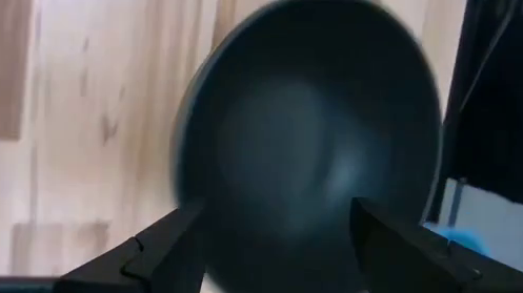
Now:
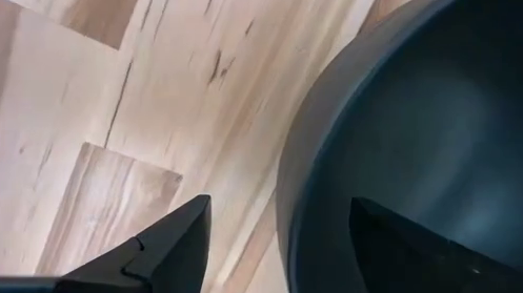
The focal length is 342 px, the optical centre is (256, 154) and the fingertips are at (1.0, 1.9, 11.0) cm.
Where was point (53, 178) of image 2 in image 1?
out of view
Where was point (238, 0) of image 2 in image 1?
[106, 76]
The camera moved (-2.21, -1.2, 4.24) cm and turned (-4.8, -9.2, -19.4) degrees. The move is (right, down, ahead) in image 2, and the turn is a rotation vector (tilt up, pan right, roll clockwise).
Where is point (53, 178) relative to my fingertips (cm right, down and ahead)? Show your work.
In image 1: out of view, so can't triangulate
Depth by eye ≈ 14.4 cm
Right of the camera = (x - centre x) × depth / focal length = (53 - 256) × 14.4 / 342 = -8.5 cm
Down from the camera = (y - centre y) × depth / focal length = (178 - 154) × 14.4 / 342 = 1.0 cm
Offset = (right, down, depth) - fingertips = (-8.5, 1.0, 14.4) - (1.0, 1.9, 11.0) = (-9.5, -0.9, 3.4) cm
Would the fingertips close on that exact spot? no
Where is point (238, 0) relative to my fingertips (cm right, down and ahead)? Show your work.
In image 1: (106, 76)
Lens distortion: small
Without the rotation = (106, 76) rotated by (4.8, 9.2, 19.4) degrees = (201, 14)
Shift in x = 201 - 238 = -37 px
Pixels from centre = 201 - 256 = -55 px
Depth = (focal length × move right - pixels from centre × move ahead) / shift = (342 × (-2.21) - (-55) × 4.24) / (-37) = (-755.82 - (-233.2)) / (-37) = -522.62 / (-37) = 14.1 cm
Right of the camera = (x - centre x) × depth / focal length = (238 - 256) × 14.1 / 342 = -0.7 cm
Down from the camera = (y - centre y) × depth / focal length = (0 - 154) × 14.1 / 342 = -6.3 cm
Offset = (right, down, depth) - fingertips = (-0.7, -6.3, 14.1) - (1.0, 1.9, 11.0) = (-1.7, -8.2, 3.1) cm
Would the fingertips close on that exact spot? no
